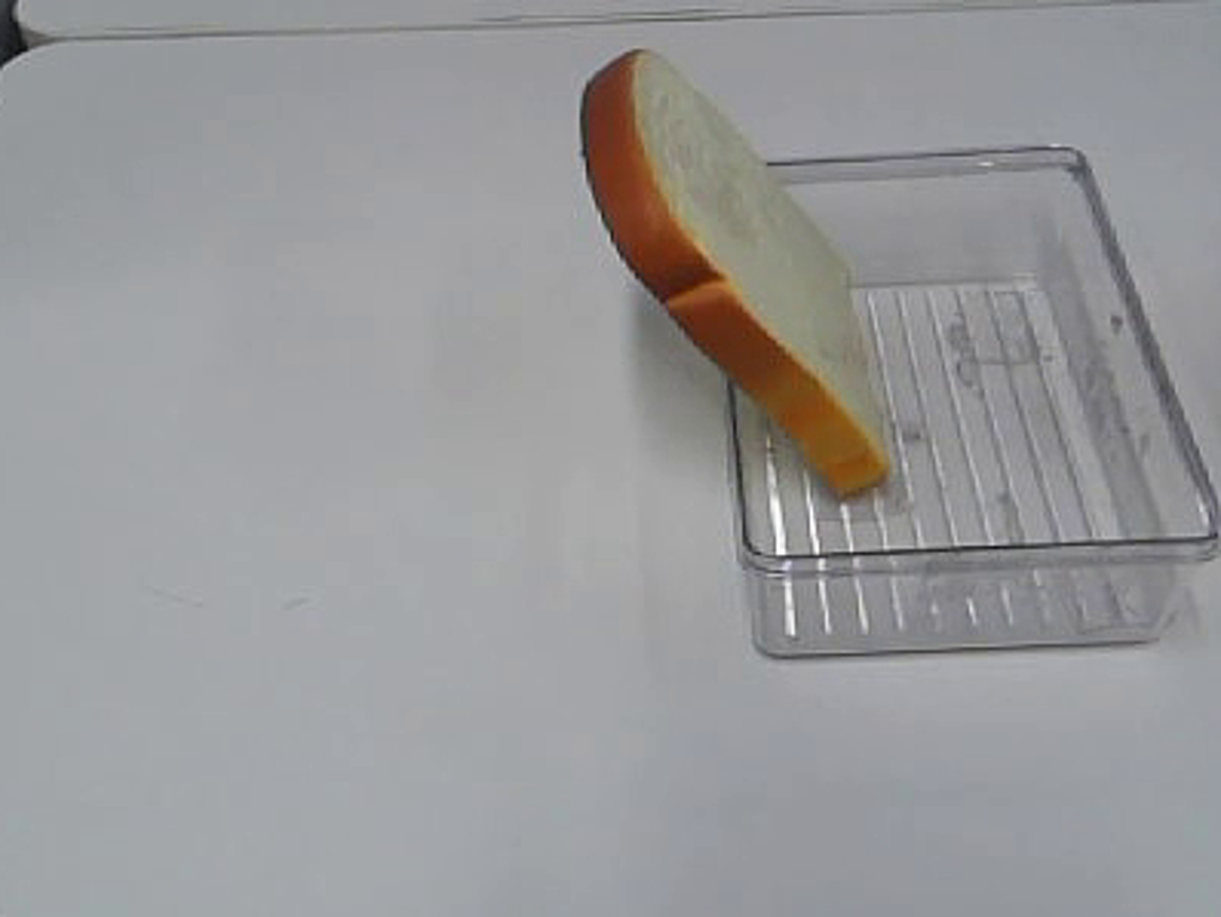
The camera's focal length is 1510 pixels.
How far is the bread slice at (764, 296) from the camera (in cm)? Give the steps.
Real size ≈ 14.1 cm
Opposite edges: (590, 87), (883, 438)
Size in pixels = √((883 − 590)² + (438 − 87)²) = 457 px
Distance from the camera = focal length × real size / size in pixels = 1510 × 14.1 / 457 = 46.6 cm
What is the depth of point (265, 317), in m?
0.57
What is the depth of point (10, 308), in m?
0.58
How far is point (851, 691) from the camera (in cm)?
44.6
